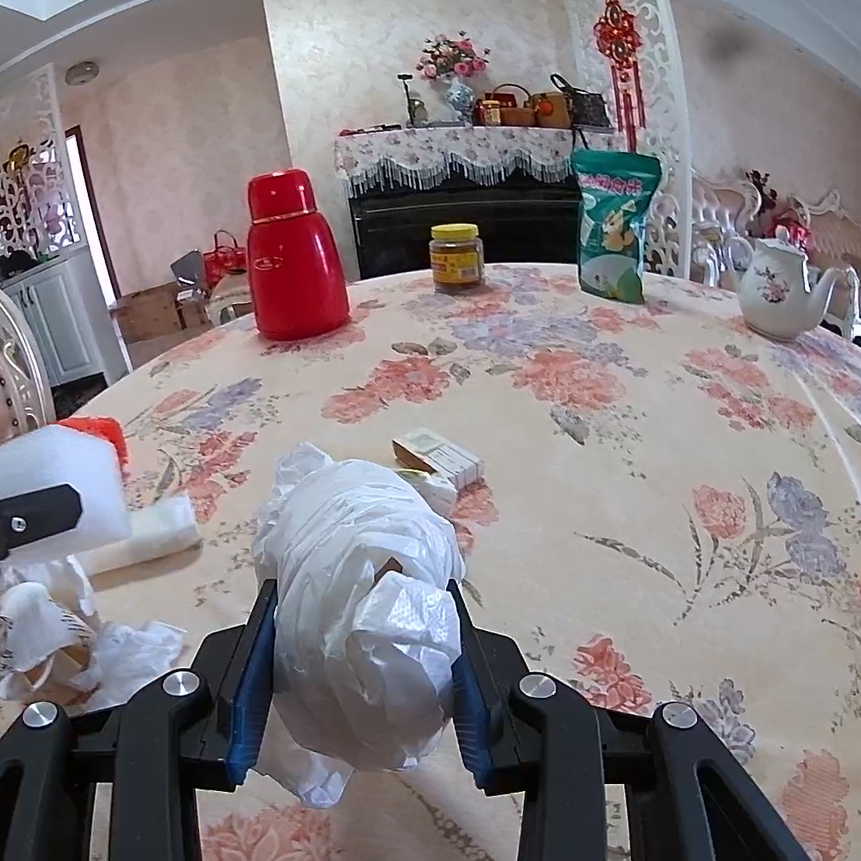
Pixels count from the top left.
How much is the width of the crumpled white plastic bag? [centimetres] 3.8 cm
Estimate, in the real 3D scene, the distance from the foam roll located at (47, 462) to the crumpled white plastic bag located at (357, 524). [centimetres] 15.7 cm
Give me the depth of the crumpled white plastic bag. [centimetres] 11.0 cm
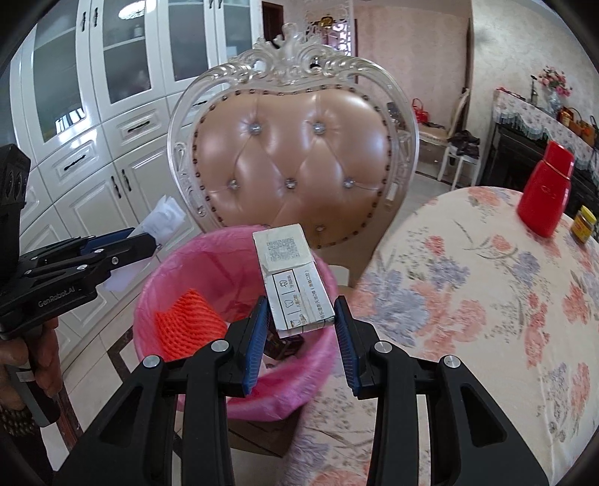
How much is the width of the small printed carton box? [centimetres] 3.0 cm
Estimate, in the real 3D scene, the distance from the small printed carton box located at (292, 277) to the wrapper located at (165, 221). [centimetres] 11.1 cm
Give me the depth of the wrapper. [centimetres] 15.5 cm
